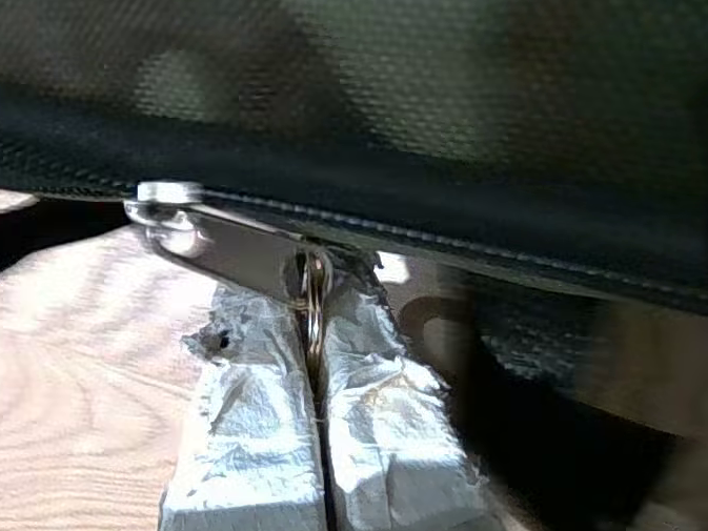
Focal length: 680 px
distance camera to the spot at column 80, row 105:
3.3 in
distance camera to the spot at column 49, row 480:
11.7 in
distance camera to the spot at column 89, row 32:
3.2 in
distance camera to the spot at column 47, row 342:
11.4 in
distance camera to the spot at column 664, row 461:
9.3 in
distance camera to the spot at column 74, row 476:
11.6 in
